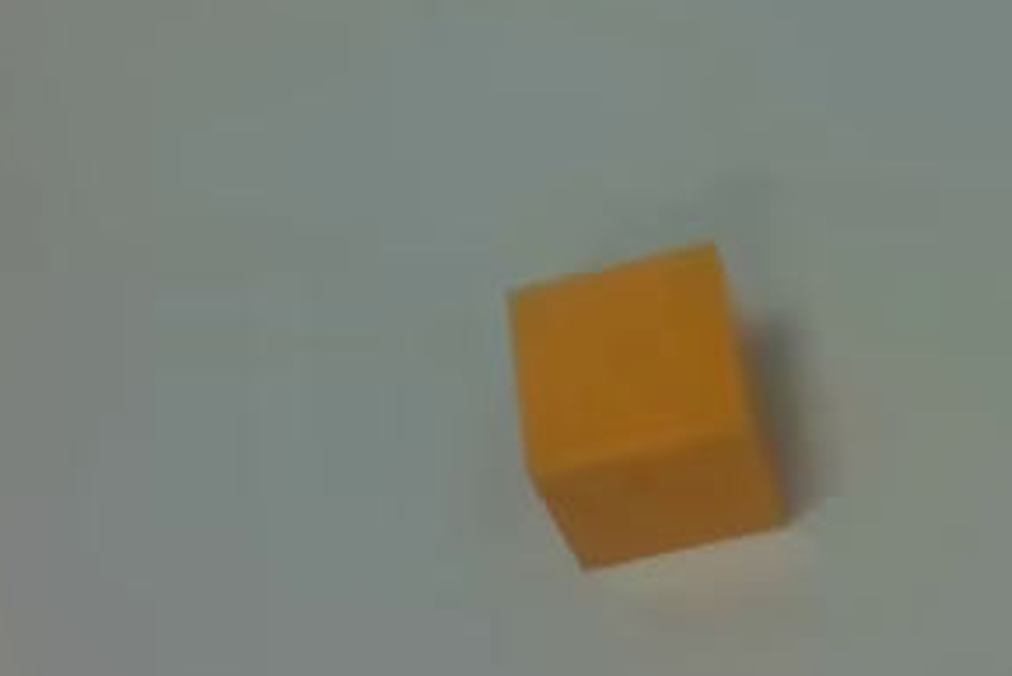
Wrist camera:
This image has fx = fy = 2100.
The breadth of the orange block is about 3.7 cm.
